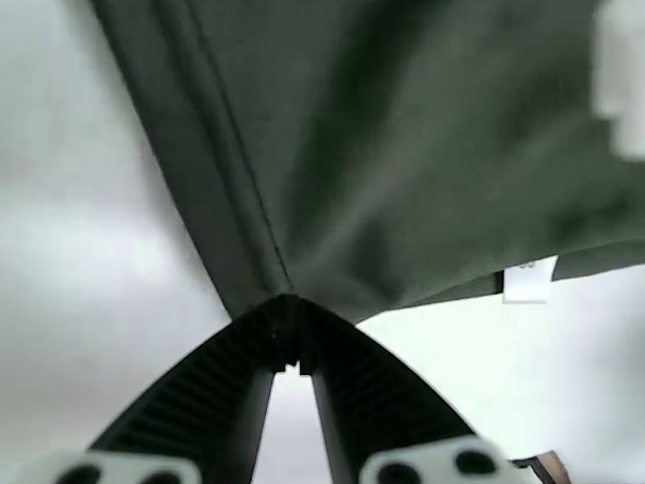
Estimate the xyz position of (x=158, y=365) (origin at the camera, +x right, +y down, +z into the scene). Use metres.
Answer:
(-0.057, 0.043, 0.168)

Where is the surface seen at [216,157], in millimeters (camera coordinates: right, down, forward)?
(-26, -21, 120)

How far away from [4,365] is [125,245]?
7.0 cm

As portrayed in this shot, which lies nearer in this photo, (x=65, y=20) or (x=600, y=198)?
(x=65, y=20)

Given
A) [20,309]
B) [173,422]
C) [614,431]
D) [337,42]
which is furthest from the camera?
[614,431]

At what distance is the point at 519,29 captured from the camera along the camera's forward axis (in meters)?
0.11

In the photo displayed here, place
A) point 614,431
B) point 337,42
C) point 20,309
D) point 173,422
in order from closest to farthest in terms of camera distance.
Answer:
1. point 173,422
2. point 337,42
3. point 20,309
4. point 614,431

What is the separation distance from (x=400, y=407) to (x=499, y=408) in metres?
0.13

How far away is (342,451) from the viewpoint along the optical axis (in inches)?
3.25

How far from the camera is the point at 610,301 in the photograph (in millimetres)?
167

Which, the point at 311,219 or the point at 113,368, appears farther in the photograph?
the point at 113,368

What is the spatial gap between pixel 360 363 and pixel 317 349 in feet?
0.04

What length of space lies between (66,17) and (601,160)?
0.446ft

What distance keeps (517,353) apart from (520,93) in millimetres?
101

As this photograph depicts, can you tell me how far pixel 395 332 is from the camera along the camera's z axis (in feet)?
0.55

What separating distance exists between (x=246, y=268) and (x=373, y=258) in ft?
0.12

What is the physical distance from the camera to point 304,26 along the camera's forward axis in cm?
10.7

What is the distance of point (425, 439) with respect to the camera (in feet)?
0.27

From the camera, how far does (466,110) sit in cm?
12.2

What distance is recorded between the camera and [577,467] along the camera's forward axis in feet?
0.77

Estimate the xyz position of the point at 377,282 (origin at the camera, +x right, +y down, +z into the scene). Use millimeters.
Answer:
(16, 12, 143)

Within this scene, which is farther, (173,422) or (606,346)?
(606,346)

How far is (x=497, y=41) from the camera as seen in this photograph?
11.2cm
